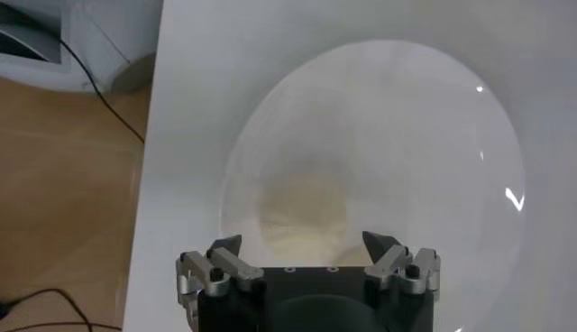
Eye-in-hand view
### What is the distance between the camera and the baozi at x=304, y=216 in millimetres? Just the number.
277

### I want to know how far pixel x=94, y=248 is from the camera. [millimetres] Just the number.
919

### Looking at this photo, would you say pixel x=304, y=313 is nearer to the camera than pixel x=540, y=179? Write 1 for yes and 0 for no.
1

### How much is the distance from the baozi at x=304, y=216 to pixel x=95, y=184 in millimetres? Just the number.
872

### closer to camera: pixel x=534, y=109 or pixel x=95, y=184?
pixel x=534, y=109

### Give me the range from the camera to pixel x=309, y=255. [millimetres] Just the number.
281

